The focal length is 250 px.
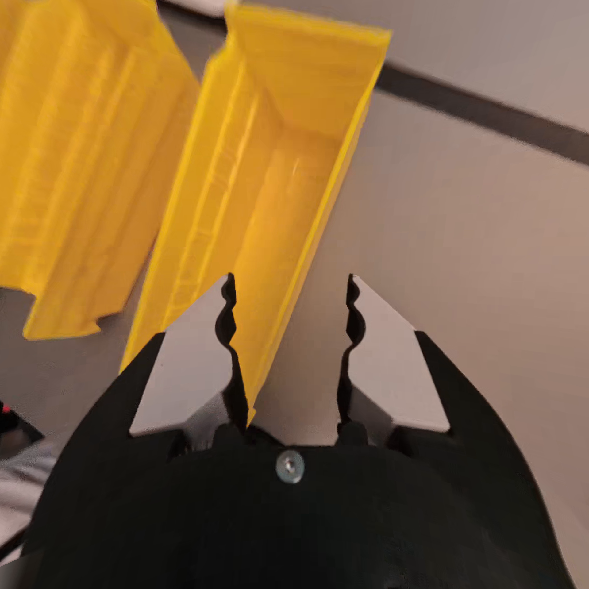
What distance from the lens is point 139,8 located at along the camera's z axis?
166mm

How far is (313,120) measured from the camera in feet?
0.73

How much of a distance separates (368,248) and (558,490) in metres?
0.28

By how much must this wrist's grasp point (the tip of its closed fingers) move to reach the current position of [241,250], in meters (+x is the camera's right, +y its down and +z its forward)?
(-0.056, -0.034, 0.115)

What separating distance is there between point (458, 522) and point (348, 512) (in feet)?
0.06

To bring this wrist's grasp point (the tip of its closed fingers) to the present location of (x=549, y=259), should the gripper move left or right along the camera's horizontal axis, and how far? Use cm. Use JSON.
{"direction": "right", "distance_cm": 21.8}

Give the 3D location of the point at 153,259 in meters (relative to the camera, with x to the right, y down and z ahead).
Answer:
(-0.102, -0.026, 0.178)

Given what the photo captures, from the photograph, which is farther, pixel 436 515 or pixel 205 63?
pixel 205 63

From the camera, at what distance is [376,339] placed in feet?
0.28

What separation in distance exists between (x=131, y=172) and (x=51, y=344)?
29.3 cm

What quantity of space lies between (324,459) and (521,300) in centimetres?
25.6

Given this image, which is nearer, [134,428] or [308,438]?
[134,428]

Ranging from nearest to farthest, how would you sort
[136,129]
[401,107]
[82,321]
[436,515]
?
1. [436,515]
2. [136,129]
3. [401,107]
4. [82,321]

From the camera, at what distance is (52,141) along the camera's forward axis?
0.23m

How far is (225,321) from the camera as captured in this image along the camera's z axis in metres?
0.10

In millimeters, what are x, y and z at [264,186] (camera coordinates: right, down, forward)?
(-31, -114, 259)

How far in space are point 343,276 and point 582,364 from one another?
0.21 metres

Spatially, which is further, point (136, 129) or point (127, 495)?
point (136, 129)

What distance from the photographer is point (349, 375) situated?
73 mm

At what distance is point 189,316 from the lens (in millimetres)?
98

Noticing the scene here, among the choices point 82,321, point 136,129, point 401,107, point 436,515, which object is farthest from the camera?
point 82,321

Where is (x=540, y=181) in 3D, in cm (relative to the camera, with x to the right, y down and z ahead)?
(20.6, -9.5, 20.7)

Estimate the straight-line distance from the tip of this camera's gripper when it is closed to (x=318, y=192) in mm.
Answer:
132

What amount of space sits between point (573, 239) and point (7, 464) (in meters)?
0.76

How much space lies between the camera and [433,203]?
22.7cm

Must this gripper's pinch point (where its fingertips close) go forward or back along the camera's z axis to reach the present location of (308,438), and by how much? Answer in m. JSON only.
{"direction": "forward", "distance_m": 0.118}

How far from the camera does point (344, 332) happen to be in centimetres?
25.3
